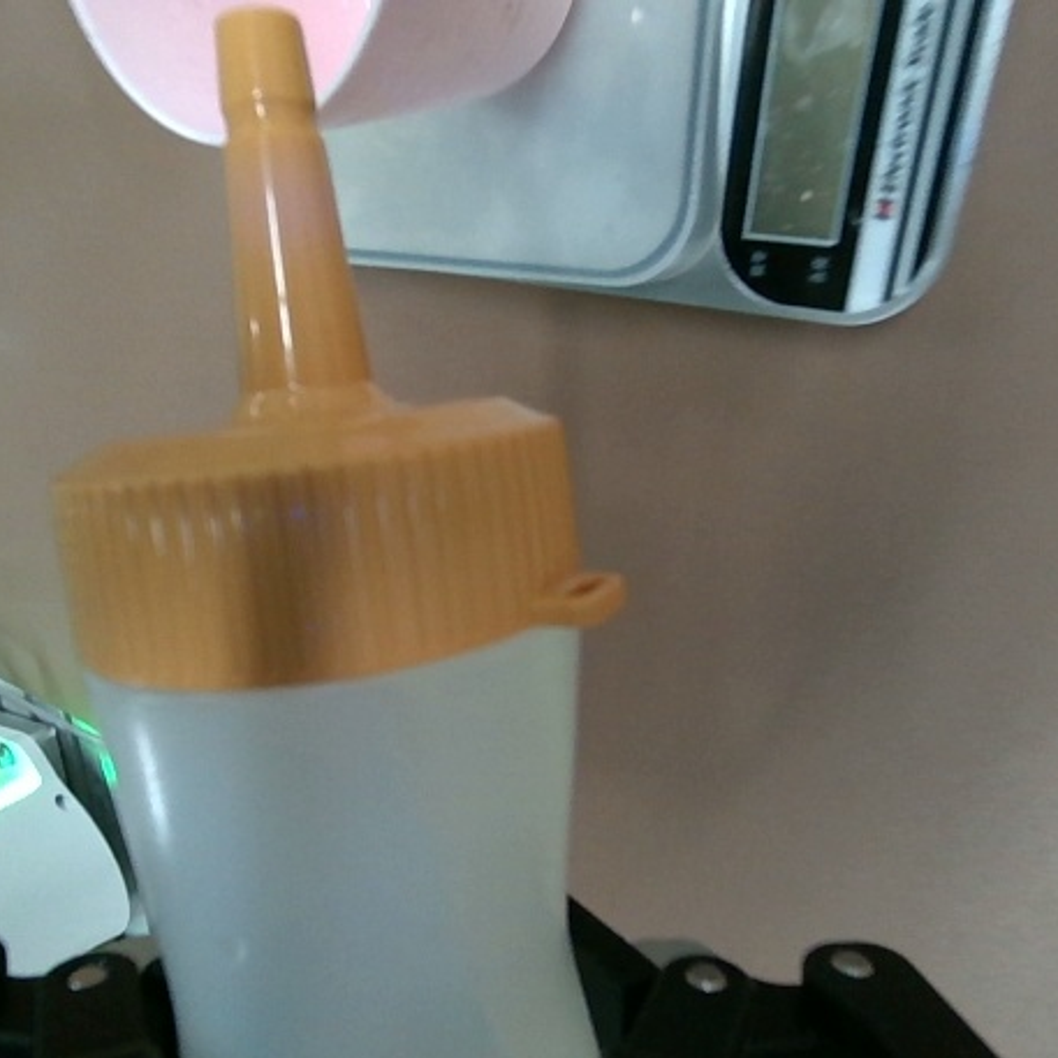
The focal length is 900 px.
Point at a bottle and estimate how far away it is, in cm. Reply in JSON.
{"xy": [334, 596], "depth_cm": 8.6}
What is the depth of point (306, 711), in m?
0.089
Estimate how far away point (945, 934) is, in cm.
27.3
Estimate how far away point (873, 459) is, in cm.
23.4
